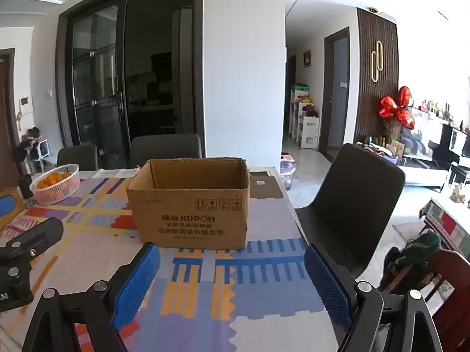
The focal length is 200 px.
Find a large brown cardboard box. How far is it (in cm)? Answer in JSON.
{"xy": [182, 202], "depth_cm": 35.9}
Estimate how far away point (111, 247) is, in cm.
40.9
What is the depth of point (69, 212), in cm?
52.4
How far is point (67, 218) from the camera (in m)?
0.49
